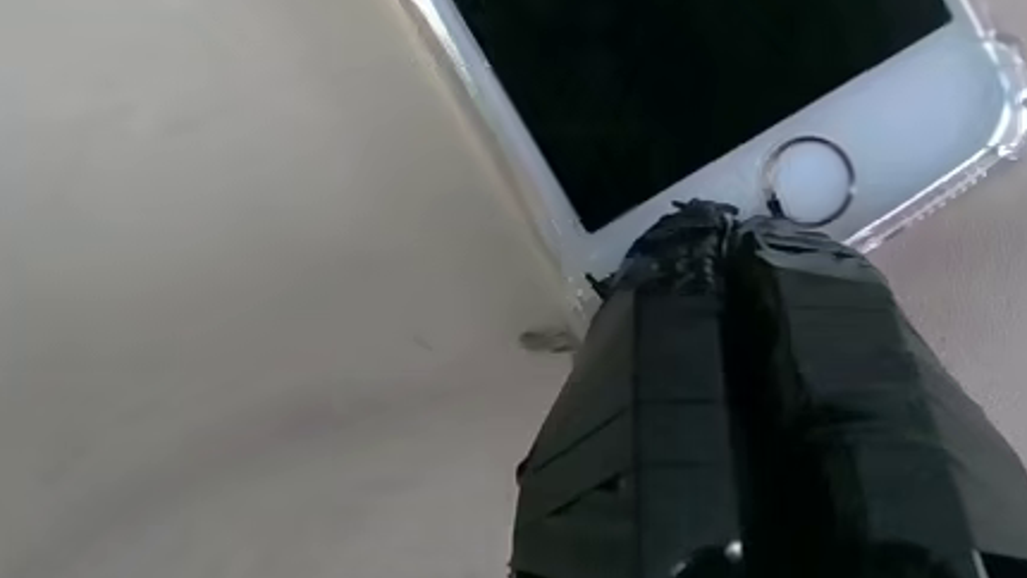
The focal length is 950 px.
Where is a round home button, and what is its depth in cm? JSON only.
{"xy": [808, 175], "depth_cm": 10.6}
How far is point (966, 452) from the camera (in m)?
0.062
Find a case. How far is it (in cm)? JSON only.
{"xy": [1016, 99], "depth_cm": 11.1}
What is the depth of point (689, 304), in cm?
7.7
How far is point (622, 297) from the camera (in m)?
0.079
